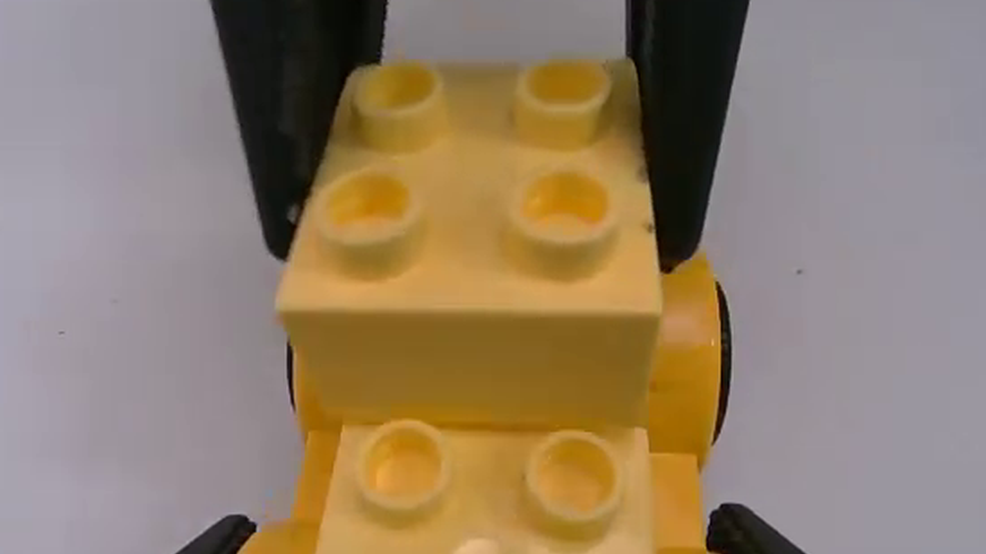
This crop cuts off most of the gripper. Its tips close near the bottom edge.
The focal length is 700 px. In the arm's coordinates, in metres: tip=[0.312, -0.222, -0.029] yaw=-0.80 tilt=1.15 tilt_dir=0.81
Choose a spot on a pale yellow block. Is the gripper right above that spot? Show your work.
Pale yellow block: pixel (474, 368)
Where the gripper would land: (481, 549)
Offset right in the image ≈ 0.003 m
Offset up in the image ≈ 0.004 m
Image right, in the arm's axes = (cos(yaw), sin(yaw)) = (cos(-0.80), sin(-0.80)) = (0.697, -0.717)
Image up, in the arm's axes = (-sin(yaw), cos(yaw)) = (0.717, 0.697)
Move = offset right × image right + offset up × image up = 0.003 × (0.697, -0.717) + 0.004 × (0.717, 0.697) = (0.005, 0.001) m
Target = tip + move = (0.312, -0.222) + (0.005, 0.001) = (0.317, -0.221) m
Length of the move = √(0.005² + 0.001²) = 0.005 m
Lined up (within 0.02 m)? 0.005 < 0.02, so yes
